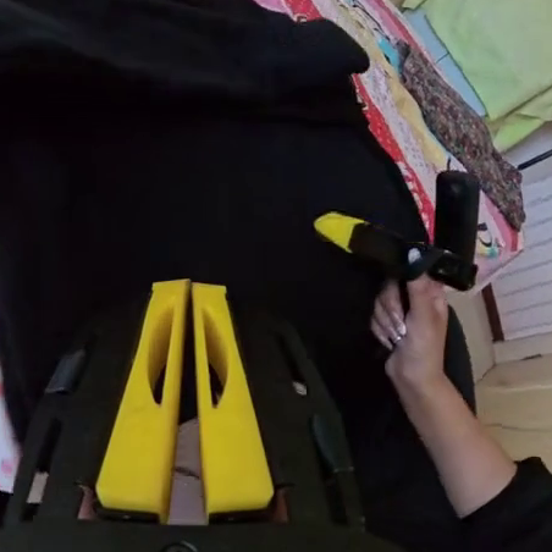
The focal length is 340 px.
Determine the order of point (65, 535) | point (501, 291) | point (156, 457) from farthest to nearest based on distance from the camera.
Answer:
point (501, 291) → point (156, 457) → point (65, 535)

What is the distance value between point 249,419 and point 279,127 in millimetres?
285

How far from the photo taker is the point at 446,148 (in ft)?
2.32

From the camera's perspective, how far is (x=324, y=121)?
0.35 m

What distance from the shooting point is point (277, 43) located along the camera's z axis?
0.958 feet

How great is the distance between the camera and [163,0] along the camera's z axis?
0.24m

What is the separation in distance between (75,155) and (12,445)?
16.7cm

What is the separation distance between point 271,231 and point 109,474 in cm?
22.2

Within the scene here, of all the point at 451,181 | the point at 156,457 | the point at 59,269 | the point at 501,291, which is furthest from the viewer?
the point at 501,291

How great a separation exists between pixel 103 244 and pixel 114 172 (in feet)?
0.16

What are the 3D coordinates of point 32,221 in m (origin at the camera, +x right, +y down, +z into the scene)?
(-0.123, -0.030, 0.145)

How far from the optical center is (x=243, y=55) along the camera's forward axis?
28.0cm

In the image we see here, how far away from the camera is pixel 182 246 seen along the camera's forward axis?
8.21 inches

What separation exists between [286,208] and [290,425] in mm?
222

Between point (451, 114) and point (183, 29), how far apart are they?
0.74 meters

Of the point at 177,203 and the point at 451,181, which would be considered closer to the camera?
the point at 177,203

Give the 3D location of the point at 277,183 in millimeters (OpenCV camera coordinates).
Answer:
(3, -76, 281)

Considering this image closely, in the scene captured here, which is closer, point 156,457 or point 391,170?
point 156,457

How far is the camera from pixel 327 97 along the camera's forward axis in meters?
0.34

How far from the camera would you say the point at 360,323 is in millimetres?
315

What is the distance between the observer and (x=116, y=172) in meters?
0.19

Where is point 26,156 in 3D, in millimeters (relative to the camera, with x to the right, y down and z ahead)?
(-133, -69, 148)

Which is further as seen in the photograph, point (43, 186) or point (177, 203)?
point (177, 203)
